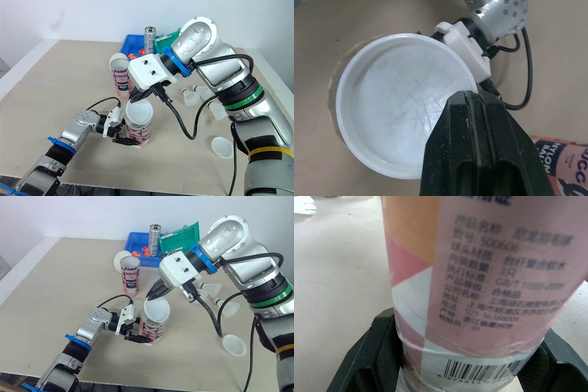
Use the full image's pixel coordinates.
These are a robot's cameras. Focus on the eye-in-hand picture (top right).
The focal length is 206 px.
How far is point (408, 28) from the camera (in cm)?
26.4
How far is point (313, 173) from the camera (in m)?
0.21
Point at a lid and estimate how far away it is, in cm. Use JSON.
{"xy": [395, 104], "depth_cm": 10.6}
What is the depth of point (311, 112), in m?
0.21
